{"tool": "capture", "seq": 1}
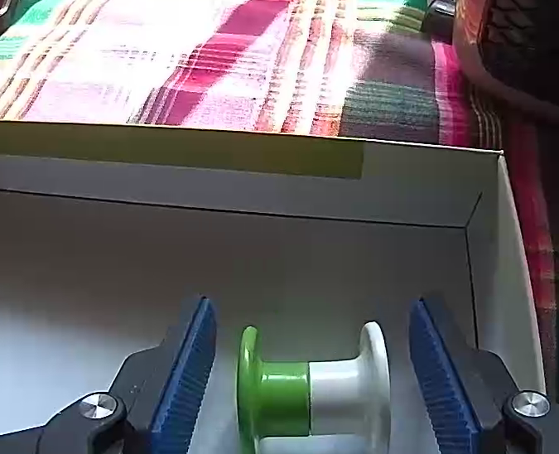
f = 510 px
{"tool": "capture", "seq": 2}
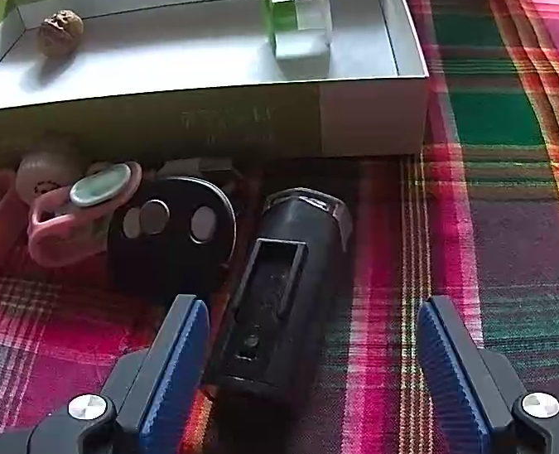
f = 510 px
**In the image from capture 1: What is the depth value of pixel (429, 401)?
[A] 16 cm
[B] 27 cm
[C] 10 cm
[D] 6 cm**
[C]

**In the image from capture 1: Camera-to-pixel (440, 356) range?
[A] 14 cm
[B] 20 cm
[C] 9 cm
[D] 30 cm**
[C]

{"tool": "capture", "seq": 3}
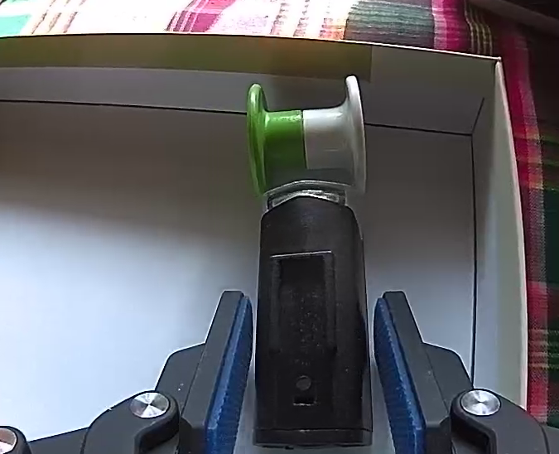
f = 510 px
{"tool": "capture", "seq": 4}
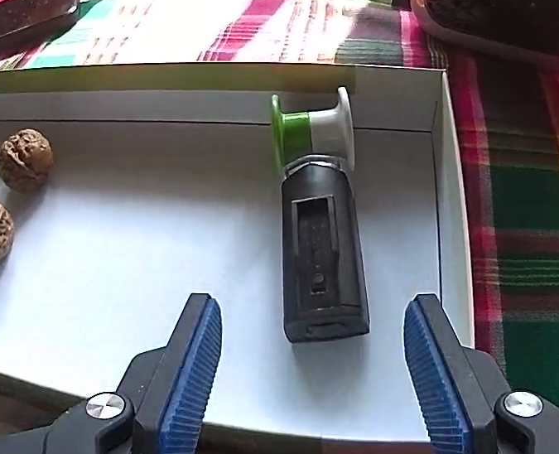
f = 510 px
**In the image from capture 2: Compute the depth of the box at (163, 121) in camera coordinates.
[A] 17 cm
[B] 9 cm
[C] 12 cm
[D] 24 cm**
[A]

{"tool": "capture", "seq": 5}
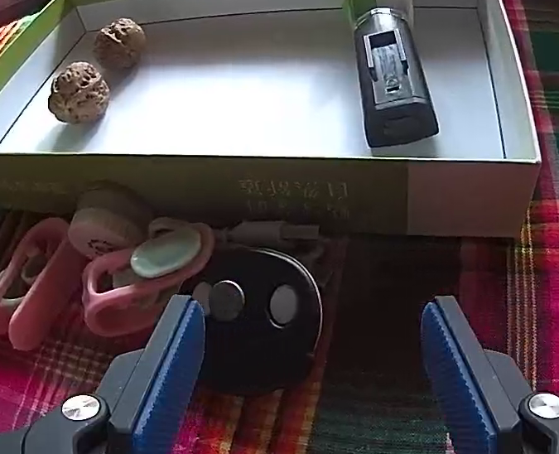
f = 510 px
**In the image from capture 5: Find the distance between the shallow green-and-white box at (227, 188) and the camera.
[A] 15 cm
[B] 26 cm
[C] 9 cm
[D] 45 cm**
[A]

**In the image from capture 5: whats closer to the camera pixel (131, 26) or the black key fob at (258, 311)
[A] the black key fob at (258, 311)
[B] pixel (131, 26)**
[A]

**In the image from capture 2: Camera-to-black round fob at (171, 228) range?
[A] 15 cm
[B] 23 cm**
[A]

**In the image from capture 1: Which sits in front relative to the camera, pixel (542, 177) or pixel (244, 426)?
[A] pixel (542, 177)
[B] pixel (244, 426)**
[B]

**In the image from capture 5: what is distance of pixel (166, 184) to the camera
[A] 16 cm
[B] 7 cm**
[A]

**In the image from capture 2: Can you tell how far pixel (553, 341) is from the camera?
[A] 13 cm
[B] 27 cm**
[A]

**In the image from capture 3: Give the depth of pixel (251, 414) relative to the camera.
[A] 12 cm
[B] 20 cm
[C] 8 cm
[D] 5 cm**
[A]

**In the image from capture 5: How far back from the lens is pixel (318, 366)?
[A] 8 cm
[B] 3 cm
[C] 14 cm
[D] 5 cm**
[C]

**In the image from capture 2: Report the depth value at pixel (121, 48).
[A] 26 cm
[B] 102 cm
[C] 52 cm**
[A]

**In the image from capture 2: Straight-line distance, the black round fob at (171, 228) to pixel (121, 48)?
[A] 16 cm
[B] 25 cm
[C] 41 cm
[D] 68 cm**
[A]

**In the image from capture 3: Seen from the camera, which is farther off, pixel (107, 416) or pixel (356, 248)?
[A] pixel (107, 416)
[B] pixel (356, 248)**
[B]

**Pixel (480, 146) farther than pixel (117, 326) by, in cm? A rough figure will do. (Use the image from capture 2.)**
3 cm.

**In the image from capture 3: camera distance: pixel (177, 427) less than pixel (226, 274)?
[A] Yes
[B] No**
[A]

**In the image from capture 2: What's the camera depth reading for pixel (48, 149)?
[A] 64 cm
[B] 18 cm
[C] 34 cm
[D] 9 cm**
[B]

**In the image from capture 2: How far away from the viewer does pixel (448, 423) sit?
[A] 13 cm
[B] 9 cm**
[B]

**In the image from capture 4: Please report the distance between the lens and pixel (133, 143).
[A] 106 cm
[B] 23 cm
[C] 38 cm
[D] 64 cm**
[B]

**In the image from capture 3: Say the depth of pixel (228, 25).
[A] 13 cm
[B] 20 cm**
[B]

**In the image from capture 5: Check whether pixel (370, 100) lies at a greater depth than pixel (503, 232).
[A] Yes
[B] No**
[A]

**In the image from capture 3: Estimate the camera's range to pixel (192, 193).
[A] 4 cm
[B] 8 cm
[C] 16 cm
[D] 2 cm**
[C]

